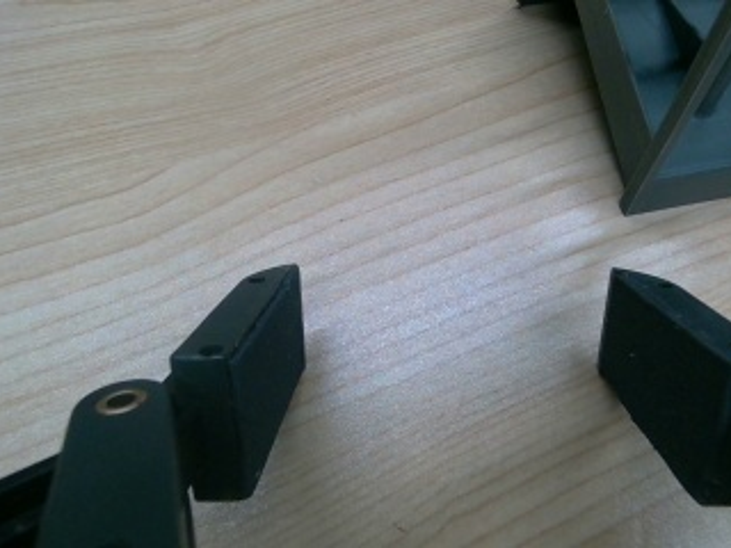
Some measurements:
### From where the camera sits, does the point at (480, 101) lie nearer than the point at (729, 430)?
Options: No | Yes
No

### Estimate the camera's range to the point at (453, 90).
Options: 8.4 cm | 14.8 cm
14.8 cm

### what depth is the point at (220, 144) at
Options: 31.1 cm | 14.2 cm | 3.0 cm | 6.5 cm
14.2 cm

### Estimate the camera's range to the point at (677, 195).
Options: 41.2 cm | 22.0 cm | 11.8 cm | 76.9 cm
11.8 cm

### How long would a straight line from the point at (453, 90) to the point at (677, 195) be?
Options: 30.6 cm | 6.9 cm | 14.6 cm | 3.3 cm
6.9 cm

